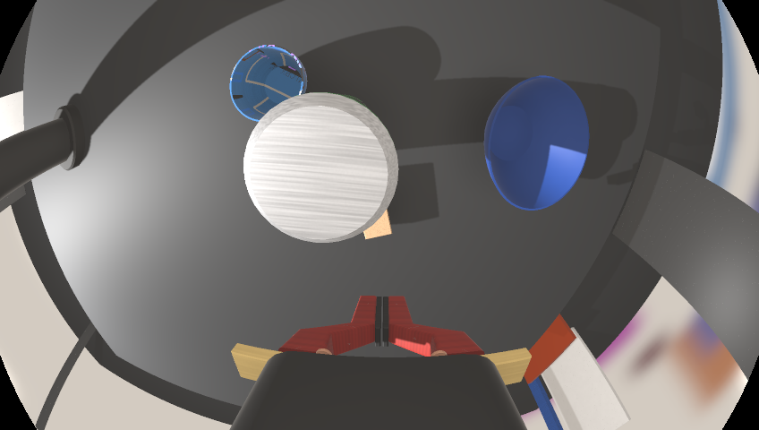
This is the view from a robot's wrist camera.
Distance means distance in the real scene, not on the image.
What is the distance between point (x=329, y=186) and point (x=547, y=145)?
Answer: 22 cm
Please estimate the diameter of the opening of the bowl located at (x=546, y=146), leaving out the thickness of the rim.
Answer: 10 cm
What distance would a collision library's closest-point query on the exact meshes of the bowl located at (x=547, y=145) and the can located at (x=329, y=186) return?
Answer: 7 cm
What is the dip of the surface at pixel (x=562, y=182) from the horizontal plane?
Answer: 70 deg
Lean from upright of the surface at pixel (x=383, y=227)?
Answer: 90 deg
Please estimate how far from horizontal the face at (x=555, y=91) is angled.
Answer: 67 deg
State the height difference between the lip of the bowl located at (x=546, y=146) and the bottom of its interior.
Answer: 5 cm
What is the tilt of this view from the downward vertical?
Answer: 27 deg
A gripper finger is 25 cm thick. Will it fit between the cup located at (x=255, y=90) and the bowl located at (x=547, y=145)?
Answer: no
